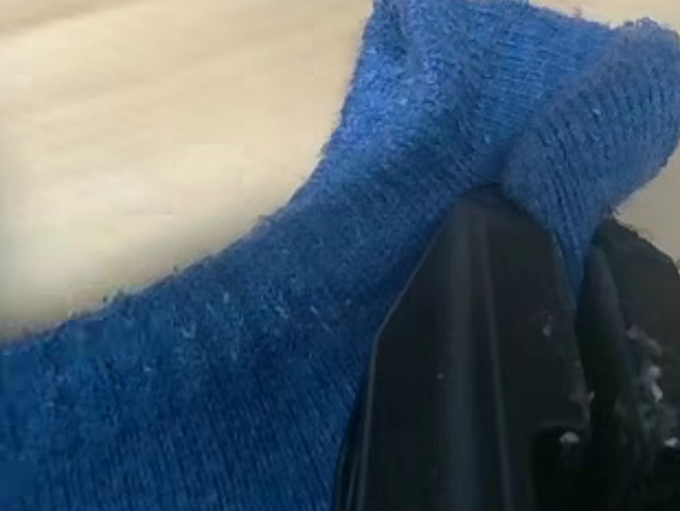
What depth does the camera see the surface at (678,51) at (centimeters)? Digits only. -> 9.6
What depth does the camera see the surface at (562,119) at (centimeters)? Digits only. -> 8.7
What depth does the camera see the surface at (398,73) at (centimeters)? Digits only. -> 11.2
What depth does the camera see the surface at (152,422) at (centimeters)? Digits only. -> 8.7
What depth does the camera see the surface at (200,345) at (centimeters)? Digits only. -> 8.8
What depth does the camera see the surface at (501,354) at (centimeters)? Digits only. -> 6.4
